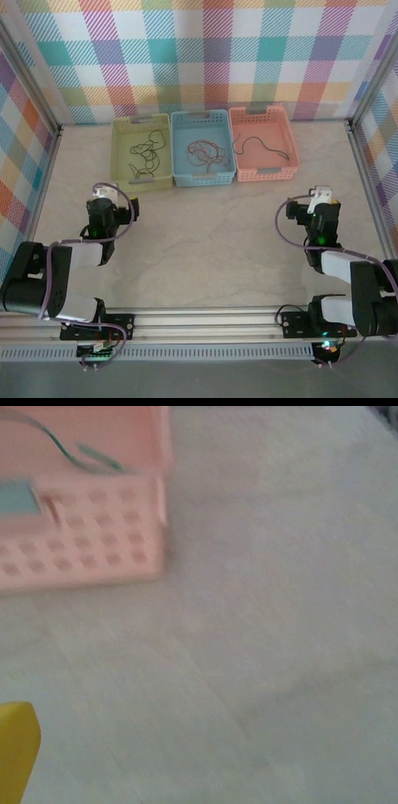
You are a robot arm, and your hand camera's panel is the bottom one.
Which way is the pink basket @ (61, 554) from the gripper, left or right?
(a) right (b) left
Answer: (b)
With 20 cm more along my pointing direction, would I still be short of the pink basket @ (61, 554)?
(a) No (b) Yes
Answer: (a)
